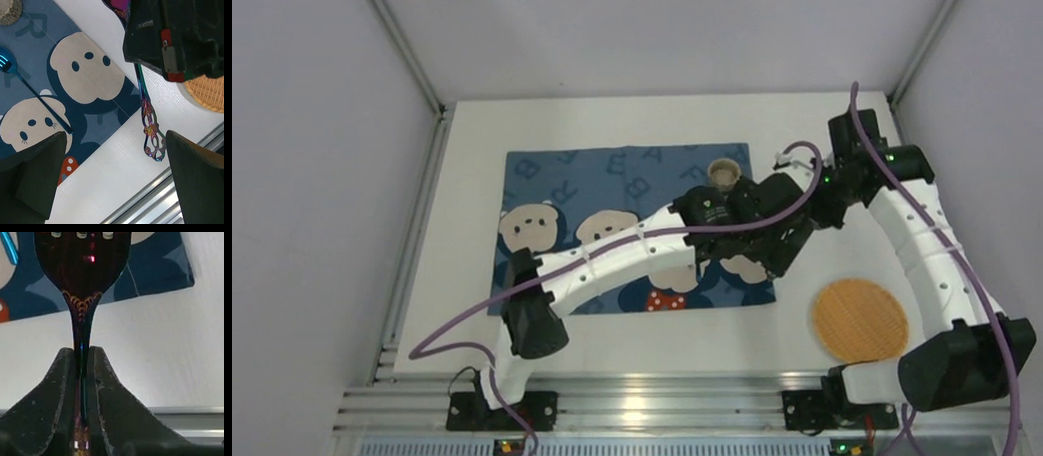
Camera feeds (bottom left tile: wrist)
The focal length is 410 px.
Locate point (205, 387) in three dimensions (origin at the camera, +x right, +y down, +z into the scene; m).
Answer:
(0.085, 0.039, 0.386)

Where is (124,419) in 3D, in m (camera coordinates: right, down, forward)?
(0.002, 0.015, 0.084)

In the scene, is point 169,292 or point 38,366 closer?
point 169,292

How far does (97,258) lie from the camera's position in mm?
127

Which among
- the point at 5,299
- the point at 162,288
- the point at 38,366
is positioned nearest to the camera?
the point at 162,288

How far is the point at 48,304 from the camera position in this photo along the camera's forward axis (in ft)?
1.232

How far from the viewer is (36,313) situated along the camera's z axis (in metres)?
0.386

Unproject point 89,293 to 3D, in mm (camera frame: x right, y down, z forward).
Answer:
(-7, -16, 126)

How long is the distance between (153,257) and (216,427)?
0.600 ft

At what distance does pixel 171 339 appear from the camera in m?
0.364

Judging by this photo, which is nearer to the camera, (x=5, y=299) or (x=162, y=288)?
(x=162, y=288)

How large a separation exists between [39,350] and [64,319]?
0.179 ft

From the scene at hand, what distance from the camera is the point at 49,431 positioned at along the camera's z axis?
76 mm

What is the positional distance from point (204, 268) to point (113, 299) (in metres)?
0.083

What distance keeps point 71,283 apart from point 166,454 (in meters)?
0.096

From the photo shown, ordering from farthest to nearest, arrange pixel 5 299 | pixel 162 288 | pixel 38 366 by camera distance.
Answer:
1. pixel 38 366
2. pixel 5 299
3. pixel 162 288

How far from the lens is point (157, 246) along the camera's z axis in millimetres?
311

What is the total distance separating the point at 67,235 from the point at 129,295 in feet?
0.729

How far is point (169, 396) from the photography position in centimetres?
40.6

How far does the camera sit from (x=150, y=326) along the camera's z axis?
1.185 ft

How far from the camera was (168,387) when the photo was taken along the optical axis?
400mm

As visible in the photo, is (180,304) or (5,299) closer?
(180,304)
